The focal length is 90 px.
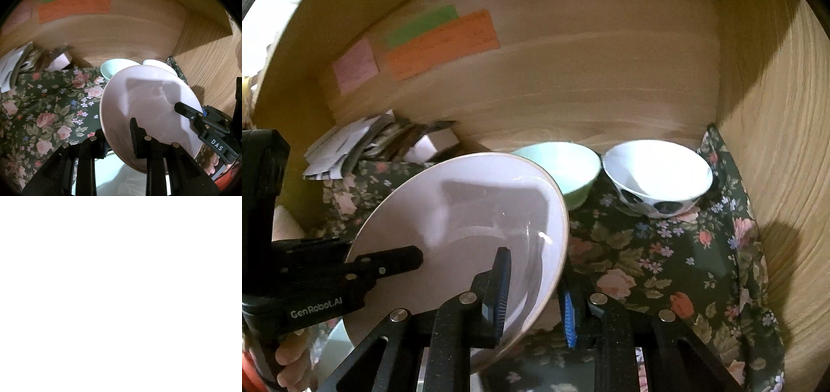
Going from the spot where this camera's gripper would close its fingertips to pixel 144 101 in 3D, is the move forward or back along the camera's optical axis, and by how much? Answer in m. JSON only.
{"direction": "forward", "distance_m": 0.022}

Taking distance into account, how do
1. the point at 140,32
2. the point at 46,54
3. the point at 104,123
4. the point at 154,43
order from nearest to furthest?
1. the point at 104,123
2. the point at 46,54
3. the point at 140,32
4. the point at 154,43

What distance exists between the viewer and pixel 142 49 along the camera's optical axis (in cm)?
31.6

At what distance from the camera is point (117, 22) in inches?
8.23

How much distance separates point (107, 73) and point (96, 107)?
0.122 meters

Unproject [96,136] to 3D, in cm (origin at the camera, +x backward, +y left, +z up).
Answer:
(-8.2, 2.4, -3.8)

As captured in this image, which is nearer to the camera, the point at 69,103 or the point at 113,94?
the point at 113,94

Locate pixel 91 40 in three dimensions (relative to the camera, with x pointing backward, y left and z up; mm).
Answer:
(-234, 91, 171)

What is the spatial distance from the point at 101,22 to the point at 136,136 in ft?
0.933

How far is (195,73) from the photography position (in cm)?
27.1

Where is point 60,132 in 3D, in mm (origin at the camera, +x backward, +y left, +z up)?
(-166, 137, -80)

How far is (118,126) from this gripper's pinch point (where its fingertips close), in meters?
0.028

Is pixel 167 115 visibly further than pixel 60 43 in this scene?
No

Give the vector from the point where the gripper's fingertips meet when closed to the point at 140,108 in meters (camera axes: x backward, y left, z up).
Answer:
(-0.016, -0.031, 0.016)

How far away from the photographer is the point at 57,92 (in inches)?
8.56

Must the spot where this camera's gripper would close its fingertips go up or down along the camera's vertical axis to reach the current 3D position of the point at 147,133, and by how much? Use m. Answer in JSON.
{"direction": "down", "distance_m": 0.022}

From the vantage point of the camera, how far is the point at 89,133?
0.181 meters

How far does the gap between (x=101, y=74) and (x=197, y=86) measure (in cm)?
37.2

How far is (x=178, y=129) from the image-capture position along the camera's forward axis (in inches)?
5.19

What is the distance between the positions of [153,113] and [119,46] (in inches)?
9.80

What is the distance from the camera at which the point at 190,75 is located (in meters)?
0.297

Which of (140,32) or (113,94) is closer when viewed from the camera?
(113,94)

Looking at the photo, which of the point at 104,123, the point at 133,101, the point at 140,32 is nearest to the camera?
the point at 104,123

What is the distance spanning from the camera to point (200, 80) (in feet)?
0.844

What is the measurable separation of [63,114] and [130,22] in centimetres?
32.7

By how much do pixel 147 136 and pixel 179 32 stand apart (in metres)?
0.440

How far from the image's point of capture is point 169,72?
144 mm
